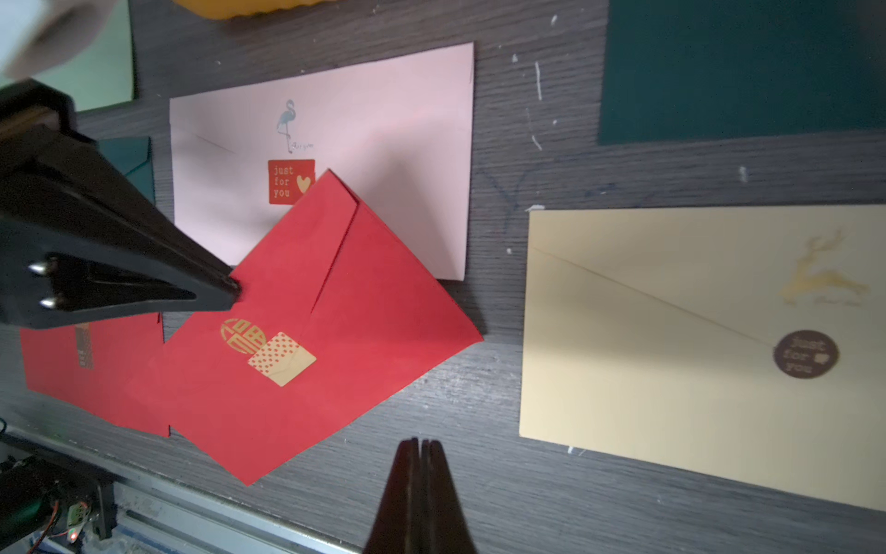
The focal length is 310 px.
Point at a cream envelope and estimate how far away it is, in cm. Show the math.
Pixel: (672, 336)
Edges: (702, 207), (702, 472)
Span in pixels = 472 - 207 = 265 px
Actual span: about 11.1 cm
Distance = focal length * actual span / span in pixels = 310 * 11.1 / 265 = 13.0 cm
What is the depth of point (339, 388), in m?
0.175
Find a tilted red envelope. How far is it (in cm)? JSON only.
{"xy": [336, 312], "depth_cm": 15.3}
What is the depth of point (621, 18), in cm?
13.3
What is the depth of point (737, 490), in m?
0.138
